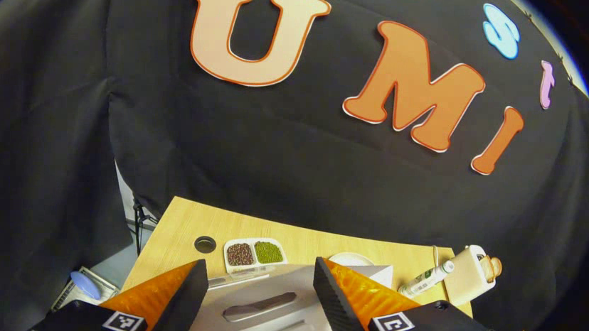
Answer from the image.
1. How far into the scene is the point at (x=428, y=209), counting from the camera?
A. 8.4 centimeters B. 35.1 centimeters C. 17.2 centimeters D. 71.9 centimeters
D. 71.9 centimeters
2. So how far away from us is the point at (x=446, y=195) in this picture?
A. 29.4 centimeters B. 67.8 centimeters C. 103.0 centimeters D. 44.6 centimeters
B. 67.8 centimeters
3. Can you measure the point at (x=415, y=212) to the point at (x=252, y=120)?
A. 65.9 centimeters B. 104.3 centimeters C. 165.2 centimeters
A. 65.9 centimeters
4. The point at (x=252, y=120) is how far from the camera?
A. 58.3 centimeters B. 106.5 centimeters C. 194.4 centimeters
A. 58.3 centimeters
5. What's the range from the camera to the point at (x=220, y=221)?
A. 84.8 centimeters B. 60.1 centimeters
B. 60.1 centimeters
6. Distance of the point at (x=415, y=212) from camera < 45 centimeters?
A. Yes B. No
B. No
